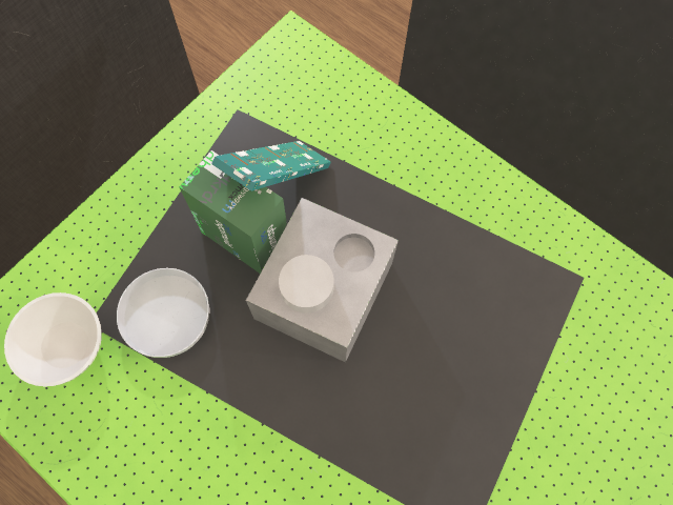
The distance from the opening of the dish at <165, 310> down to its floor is 0.013 metres.
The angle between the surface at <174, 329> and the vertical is 90°.
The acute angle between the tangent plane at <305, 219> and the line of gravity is 90°.
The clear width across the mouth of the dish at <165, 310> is 0.081 metres.
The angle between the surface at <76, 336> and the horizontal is 0°.
